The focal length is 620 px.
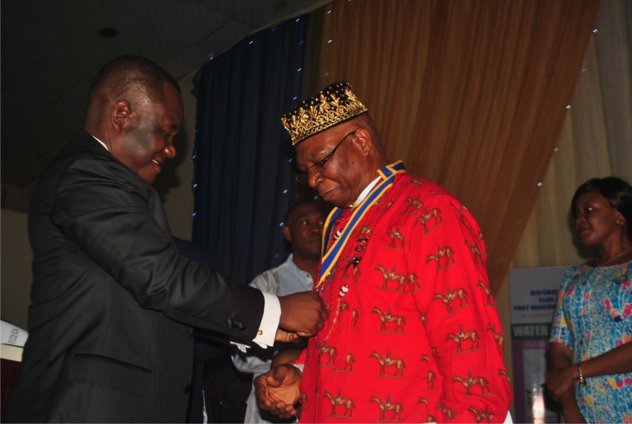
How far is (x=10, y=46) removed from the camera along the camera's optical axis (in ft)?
18.9

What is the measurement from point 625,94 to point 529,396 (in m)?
1.89

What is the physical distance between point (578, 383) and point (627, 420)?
0.28m

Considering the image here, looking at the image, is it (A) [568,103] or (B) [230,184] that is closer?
(A) [568,103]

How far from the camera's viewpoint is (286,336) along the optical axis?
2.19 metres

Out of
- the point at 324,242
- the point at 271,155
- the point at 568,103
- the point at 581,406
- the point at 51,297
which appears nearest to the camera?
the point at 51,297

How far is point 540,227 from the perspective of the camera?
13.0 ft

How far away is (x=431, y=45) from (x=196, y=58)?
9.26ft

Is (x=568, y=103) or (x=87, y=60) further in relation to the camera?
(x=87, y=60)

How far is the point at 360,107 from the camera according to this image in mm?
2469

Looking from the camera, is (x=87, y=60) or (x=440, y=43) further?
(x=87, y=60)

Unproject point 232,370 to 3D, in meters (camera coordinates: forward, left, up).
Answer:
(4.08, 0.55, -1.04)

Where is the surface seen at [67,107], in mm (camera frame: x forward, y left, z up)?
(6812, 2721, 1148)

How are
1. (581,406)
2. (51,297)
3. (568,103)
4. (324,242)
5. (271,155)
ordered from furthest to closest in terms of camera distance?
(271,155)
(568,103)
(581,406)
(324,242)
(51,297)

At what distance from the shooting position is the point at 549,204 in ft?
12.9

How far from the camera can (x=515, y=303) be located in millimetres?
3975

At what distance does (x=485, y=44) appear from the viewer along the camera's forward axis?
404 centimetres

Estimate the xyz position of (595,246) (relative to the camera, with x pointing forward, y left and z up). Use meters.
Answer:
(3.52, -1.58, -0.20)

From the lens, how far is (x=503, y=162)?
12.5 ft

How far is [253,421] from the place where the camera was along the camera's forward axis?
3.54 metres

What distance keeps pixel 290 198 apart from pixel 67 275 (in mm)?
3235

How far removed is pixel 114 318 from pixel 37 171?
725 centimetres

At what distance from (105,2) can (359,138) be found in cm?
379
